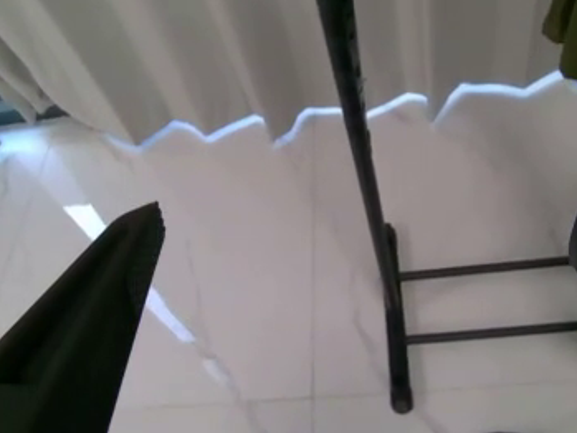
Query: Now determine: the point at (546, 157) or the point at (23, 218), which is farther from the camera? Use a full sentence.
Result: In this photo, of the point at (546, 157) and the point at (23, 218), the more distant one is the point at (23, 218).
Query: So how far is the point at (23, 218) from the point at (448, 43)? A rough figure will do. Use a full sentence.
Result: Measured point to point, the point at (23, 218) and the point at (448, 43) are 120 cm apart.
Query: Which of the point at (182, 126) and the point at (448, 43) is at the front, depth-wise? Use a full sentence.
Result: Weighing the point at (182, 126) against the point at (448, 43) for camera distance, the nearer is the point at (448, 43).
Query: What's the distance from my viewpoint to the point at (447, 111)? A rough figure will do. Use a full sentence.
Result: From the viewpoint of this photo, the point at (447, 111) is 140 cm away.
